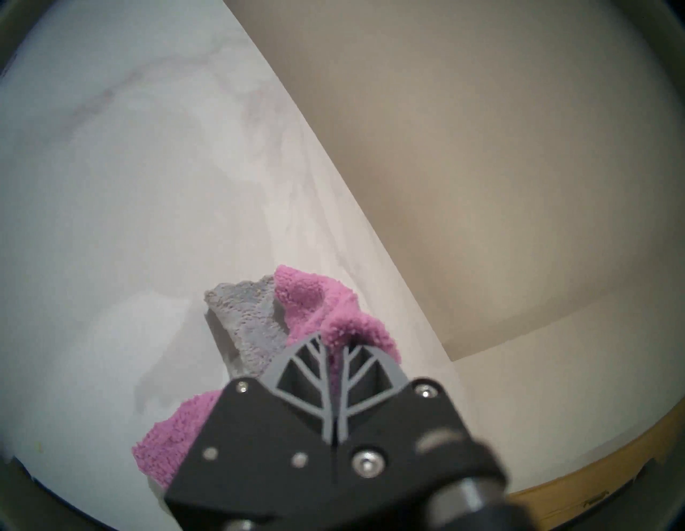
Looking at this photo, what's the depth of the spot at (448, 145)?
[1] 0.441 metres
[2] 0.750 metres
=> 2
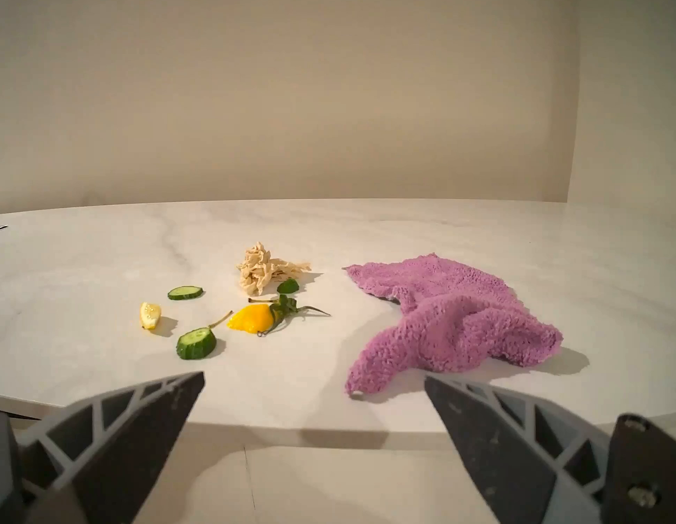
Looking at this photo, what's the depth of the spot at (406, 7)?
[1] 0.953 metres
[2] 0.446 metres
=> 1
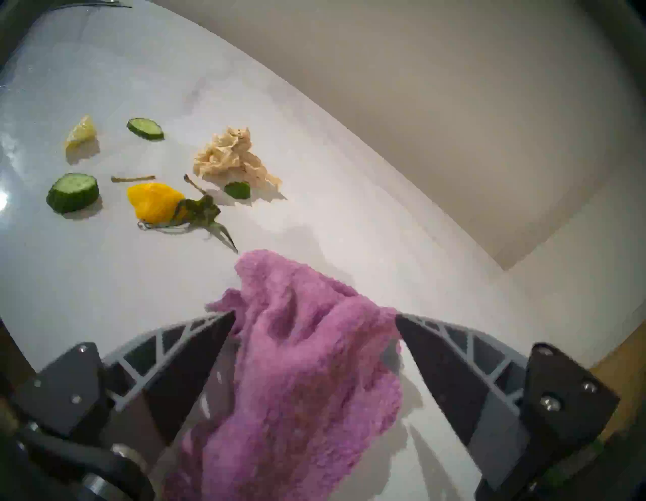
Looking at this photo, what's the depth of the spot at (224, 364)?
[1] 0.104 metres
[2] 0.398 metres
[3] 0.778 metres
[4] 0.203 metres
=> 1
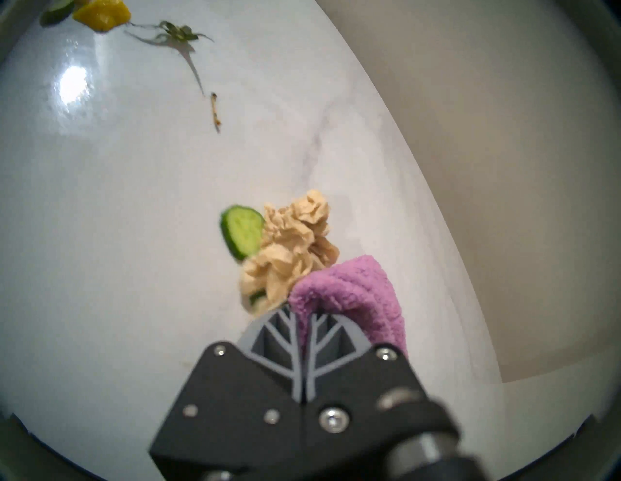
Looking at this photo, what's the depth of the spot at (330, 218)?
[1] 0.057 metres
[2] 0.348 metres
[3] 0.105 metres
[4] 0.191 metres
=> 4
